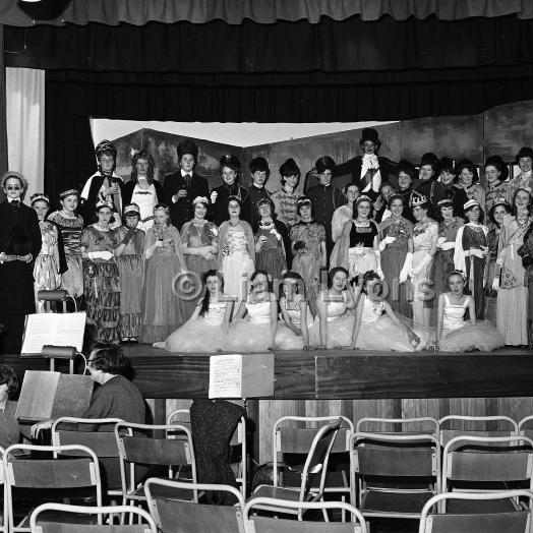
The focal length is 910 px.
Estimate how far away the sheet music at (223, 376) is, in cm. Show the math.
Opposite edges: (225, 354), (225, 398)
Real size ~ 28.0 cm
Size in pixels = 398 - 354 = 44 px
Depth = focal length * real size / size in pixels = 910 * 28.0 / 44 = 579.1 cm
